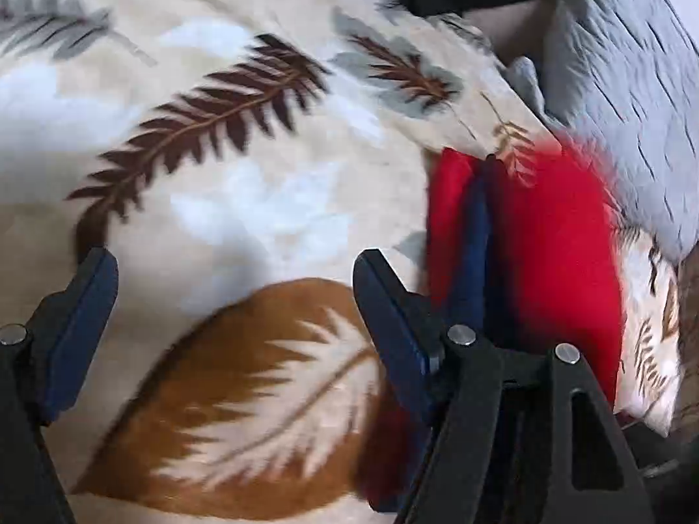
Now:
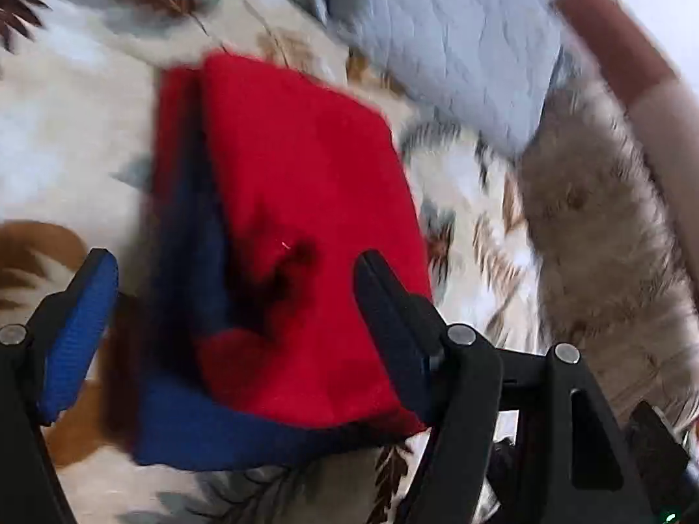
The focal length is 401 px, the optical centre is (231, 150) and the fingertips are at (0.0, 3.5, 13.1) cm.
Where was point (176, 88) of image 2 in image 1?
[448, 168]
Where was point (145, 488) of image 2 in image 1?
out of view
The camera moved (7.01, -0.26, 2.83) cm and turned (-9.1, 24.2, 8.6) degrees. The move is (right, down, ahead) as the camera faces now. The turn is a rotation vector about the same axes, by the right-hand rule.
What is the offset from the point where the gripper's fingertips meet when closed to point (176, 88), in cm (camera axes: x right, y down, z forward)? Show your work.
In image 1: (448, 168)
Lens distortion: too large to triangulate
Estimated depth ≈ 27.5 cm
Right of the camera = (x − centre x) × depth ÷ focal length = (176 − 231) × 27.5 ÷ 401 = -3.8 cm
Down from the camera = (y − centre y) × depth ÷ focal length = (88 − 150) × 27.5 ÷ 401 = -4.3 cm
Offset = (right, down, depth) − fingertips = (-3.8, -4.3, 27.5) − (0.0, 3.5, 13.1) = (-3.8, -7.8, 14.4) cm
If I closed now, would that point be between the fingertips? no
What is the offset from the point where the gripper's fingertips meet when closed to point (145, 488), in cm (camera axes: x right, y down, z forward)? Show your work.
In image 1: out of view, so can't triangulate
Estimated depth ≈ 13.4 cm
Right of the camera ≈ -4.0 cm
Down from the camera ≈ 15.8 cm
Offset = (right, down, depth) − fingertips = (-4.0, 15.8, 13.4) − (0.0, 3.5, 13.1) = (-4.0, 12.3, 0.3) cm
If I closed now, would that point be between the fingertips? no
